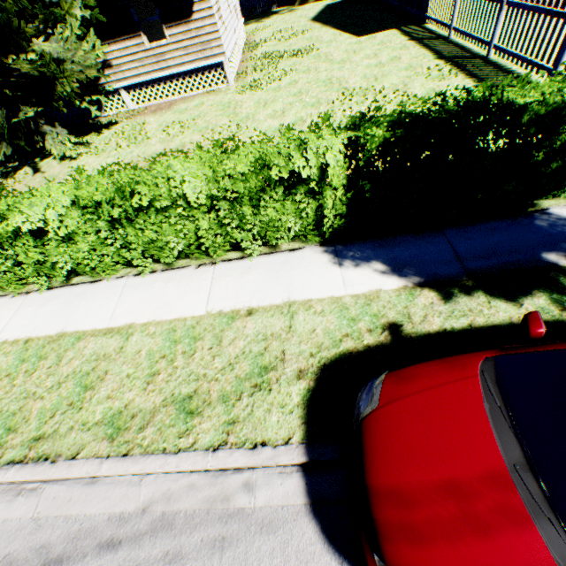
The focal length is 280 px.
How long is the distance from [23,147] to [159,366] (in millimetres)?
15515

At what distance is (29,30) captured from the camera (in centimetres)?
801

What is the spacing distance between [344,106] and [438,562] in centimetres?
1037

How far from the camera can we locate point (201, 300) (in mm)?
4766

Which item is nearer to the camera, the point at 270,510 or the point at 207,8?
the point at 270,510

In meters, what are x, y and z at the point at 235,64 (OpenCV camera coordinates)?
(-2.43, -11.24, 14.53)

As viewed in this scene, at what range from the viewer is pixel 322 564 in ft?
8.43

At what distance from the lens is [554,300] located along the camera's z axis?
11.8 feet

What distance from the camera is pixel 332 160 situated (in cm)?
387

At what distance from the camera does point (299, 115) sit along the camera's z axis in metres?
9.25

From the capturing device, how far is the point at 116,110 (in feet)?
45.9

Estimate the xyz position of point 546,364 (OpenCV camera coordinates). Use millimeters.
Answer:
(1962, 608, 2104)

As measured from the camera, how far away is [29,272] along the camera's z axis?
5.52 metres

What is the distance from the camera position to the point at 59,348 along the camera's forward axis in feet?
15.4

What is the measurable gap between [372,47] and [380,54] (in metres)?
1.33

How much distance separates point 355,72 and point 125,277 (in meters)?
11.2

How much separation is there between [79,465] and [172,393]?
1.29 metres

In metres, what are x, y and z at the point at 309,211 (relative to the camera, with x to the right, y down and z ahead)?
(0.42, -1.14, 4.55)

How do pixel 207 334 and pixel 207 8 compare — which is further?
pixel 207 8

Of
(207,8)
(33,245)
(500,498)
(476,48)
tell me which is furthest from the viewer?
(207,8)

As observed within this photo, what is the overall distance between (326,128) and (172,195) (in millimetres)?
2565

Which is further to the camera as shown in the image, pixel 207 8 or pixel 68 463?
pixel 207 8

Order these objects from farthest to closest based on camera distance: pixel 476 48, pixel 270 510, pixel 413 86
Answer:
pixel 476 48
pixel 413 86
pixel 270 510
